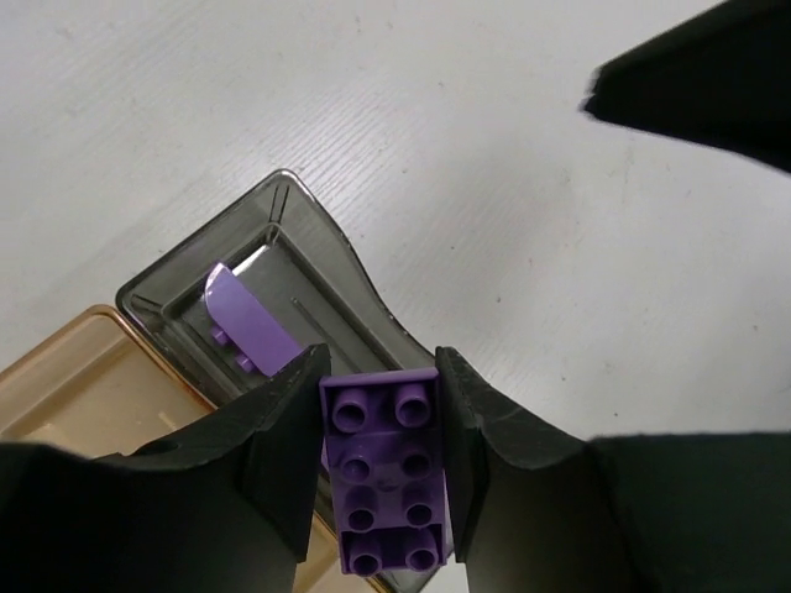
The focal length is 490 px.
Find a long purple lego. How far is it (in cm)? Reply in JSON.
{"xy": [245, 324], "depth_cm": 20.4}
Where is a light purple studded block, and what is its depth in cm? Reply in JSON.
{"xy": [383, 435], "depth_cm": 12.9}
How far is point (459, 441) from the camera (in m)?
0.089
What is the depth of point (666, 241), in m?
0.325
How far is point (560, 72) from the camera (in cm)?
30.9
